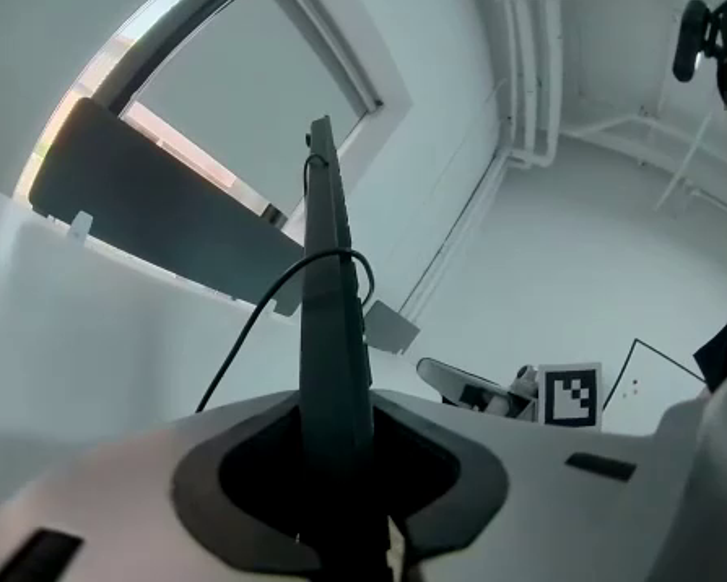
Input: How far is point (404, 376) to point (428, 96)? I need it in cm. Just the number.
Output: 132.9
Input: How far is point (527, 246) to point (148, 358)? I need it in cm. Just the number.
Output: 225.4
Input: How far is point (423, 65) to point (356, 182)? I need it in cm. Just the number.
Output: 61.1
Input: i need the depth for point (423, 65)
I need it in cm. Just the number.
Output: 78.5
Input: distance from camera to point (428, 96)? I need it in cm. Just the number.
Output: 89.5
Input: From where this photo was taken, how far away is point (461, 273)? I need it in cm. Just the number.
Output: 193.0
